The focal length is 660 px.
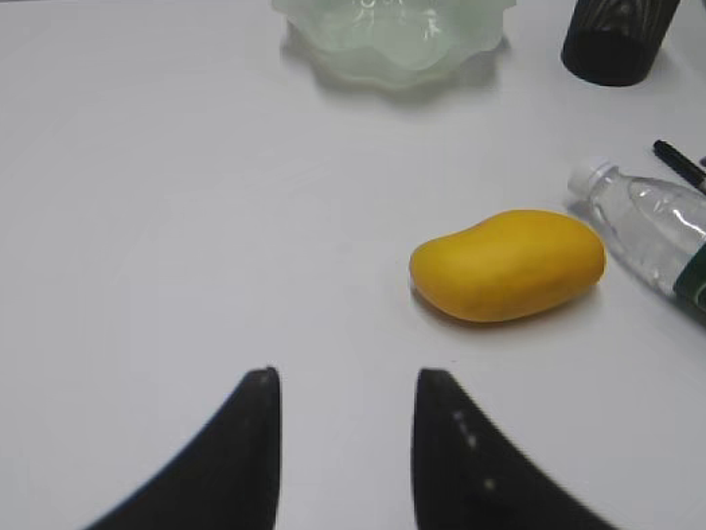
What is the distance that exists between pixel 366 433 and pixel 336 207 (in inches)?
6.88

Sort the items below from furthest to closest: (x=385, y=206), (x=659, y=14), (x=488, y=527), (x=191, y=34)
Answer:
1. (x=191, y=34)
2. (x=659, y=14)
3. (x=385, y=206)
4. (x=488, y=527)

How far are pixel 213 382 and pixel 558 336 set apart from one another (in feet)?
0.703

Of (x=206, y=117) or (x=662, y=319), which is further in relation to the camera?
(x=206, y=117)

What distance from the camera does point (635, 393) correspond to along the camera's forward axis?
399mm

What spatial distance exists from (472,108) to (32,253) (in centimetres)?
36.1

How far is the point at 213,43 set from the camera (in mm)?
607

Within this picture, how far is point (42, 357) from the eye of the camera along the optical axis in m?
0.397

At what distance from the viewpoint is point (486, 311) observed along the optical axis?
399 mm

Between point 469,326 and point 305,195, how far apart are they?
0.512 feet

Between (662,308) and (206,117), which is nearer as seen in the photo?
(662,308)

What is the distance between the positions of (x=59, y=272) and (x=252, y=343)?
0.142 m

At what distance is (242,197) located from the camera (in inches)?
19.14

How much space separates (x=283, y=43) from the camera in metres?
0.610

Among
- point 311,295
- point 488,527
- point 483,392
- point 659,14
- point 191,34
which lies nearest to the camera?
point 488,527

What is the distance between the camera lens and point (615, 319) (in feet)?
1.415

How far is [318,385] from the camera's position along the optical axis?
0.393 meters

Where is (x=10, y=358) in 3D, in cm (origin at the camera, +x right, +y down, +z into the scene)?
(-20.5, 5.6, 39.5)

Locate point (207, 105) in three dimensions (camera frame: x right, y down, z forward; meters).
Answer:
(-0.123, -0.135, 0.551)

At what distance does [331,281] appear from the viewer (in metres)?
0.440

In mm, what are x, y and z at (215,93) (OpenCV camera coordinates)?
(-118, -148, 561)

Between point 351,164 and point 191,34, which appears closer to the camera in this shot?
point 351,164

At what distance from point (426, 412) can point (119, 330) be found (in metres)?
0.346
